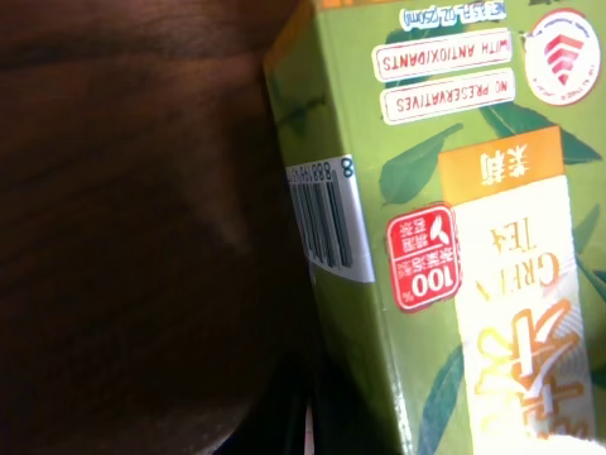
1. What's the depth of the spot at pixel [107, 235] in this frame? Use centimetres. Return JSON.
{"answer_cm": 8}
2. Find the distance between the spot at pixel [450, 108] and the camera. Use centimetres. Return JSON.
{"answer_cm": 6}
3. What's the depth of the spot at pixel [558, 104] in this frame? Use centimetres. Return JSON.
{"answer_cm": 7}
